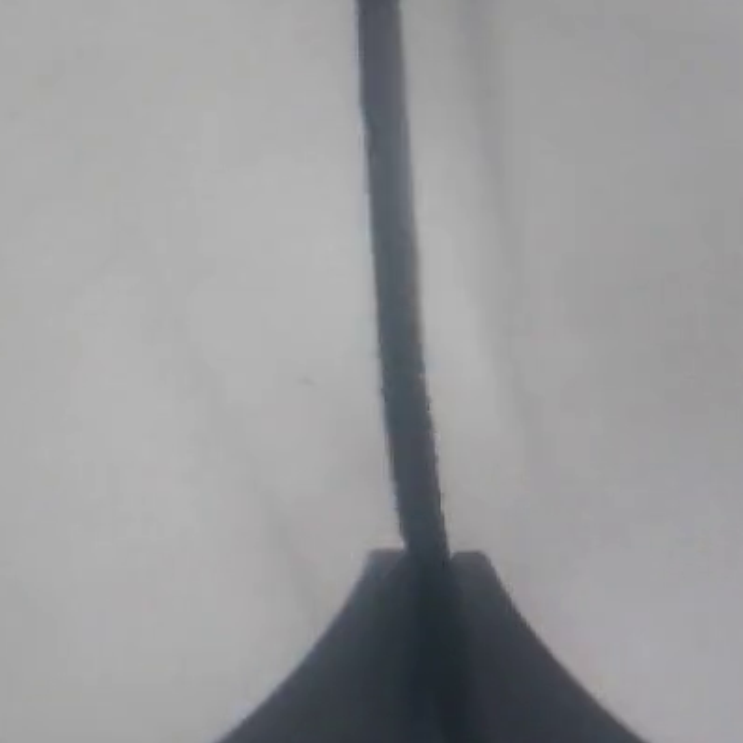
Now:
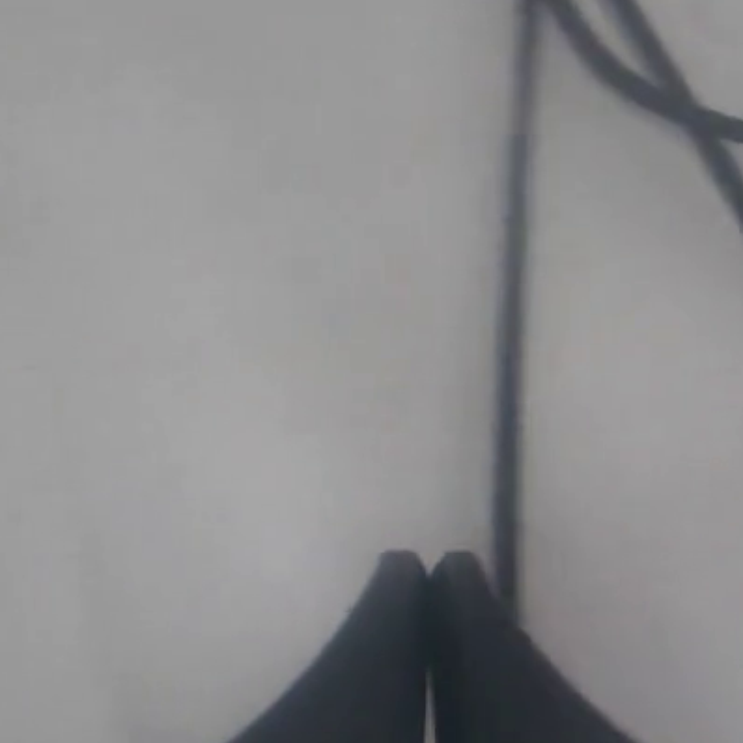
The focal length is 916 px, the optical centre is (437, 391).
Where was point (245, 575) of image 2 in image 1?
[241, 360]
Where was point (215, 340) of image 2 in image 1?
[159, 62]
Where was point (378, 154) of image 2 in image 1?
out of view
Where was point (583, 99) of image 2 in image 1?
out of view
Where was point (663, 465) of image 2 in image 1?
out of view
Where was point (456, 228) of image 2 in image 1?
out of view
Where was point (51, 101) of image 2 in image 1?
out of view
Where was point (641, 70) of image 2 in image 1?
out of view
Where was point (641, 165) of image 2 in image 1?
out of view
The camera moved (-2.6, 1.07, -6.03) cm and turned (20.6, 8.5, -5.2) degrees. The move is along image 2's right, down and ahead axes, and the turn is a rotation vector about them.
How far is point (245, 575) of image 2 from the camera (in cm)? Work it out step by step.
Match in image 1: (241, 360)
Lens distortion: small
With the camera's turn undone = (241, 360) rotated by (-20.6, -8.5, 5.2) degrees = (65, 680)
Disparity in x = 65 - 245 = -180 px
Pixels from centre = 65 - 437 = -372 px
Depth = (focal length · move right - pixels from centre · move ahead) / disparity = (916 · (-2.6) - (-372) · (-6.03)) / (-180) = (-2381.6 - 2243.16) / (-180) = -4624.76 / (-180) = 25.7 cm
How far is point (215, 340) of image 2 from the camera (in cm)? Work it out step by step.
Match in image 1: (159, 62)
Lens distortion: small
With the camera's turn undone = (159, 62) rotated by (-20.6, -8.5, 5.2) degrees = (42, 367)
Disparity in x = 42 - 215 = -173 px
Pixels from centre = 42 - 437 = -395 px
Depth = (focal length · move right - pixels from centre · move ahead) / disparity = (916 · (-2.6) - (-395) · (-6.03)) / (-173) = (-2381.6 - 2381.85) / (-173) = -4763.45 / (-173) = 27.5 cm
